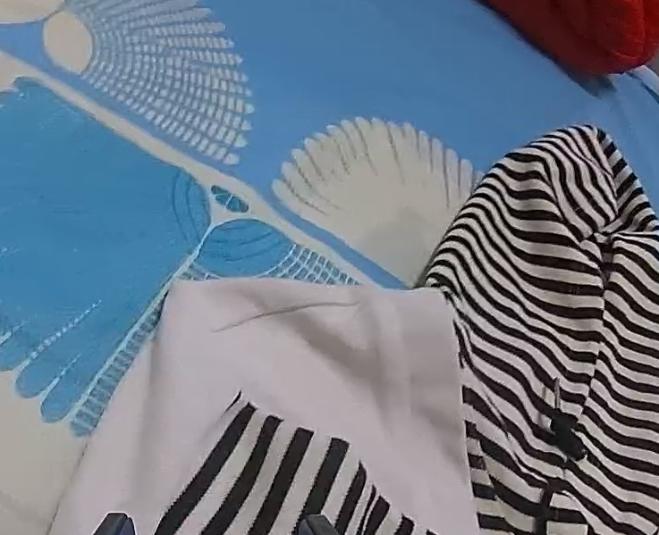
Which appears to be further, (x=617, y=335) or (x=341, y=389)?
(x=617, y=335)

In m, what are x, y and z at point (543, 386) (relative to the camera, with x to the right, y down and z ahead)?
(0.130, 0.067, 0.380)

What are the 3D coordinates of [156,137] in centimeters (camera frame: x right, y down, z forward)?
(-9.0, -7.2, 34.2)

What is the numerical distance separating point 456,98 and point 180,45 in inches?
9.10

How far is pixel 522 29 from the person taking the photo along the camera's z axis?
674 mm

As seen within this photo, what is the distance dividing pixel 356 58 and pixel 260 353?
268mm

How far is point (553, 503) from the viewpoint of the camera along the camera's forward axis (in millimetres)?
323

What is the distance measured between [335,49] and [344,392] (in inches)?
10.61

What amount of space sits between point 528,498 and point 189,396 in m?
0.185

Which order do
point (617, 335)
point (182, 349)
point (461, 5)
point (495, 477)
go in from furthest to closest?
point (461, 5) > point (617, 335) > point (495, 477) > point (182, 349)

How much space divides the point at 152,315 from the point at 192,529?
0.097 meters

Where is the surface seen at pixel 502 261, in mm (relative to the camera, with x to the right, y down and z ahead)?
(114, -6, 426)

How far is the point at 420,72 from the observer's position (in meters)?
0.514

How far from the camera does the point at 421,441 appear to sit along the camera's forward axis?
12.78 inches

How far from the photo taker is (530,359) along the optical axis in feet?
1.255

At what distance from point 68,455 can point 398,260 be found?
0.221m

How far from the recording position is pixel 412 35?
541 millimetres

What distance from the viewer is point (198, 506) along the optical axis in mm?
247

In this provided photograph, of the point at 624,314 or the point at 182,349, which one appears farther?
the point at 624,314

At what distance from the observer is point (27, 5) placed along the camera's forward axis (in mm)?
349

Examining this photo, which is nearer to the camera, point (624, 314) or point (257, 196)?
point (257, 196)

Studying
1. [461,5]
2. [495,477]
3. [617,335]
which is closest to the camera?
[495,477]

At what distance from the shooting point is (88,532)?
0.727 ft
